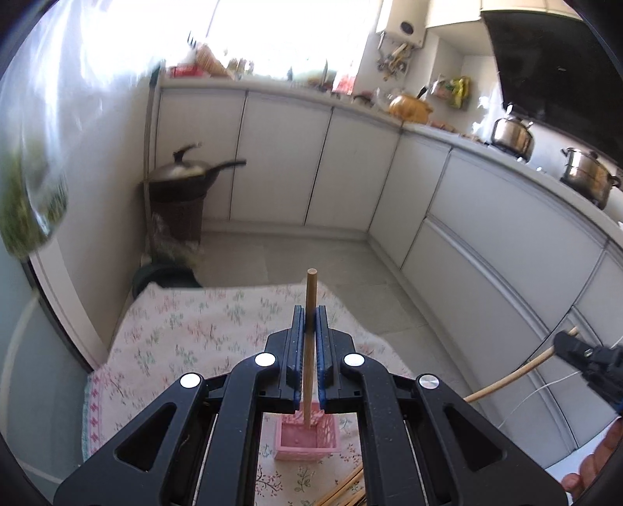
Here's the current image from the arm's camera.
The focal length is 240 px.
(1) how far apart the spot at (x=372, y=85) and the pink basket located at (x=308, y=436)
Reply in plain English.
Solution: That's roughly 190.2 centimetres.
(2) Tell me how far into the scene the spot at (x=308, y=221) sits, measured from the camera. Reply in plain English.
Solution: The camera is 130.9 centimetres from the spot at (x=308, y=221).
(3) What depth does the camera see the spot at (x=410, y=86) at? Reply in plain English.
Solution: 133.6 centimetres.
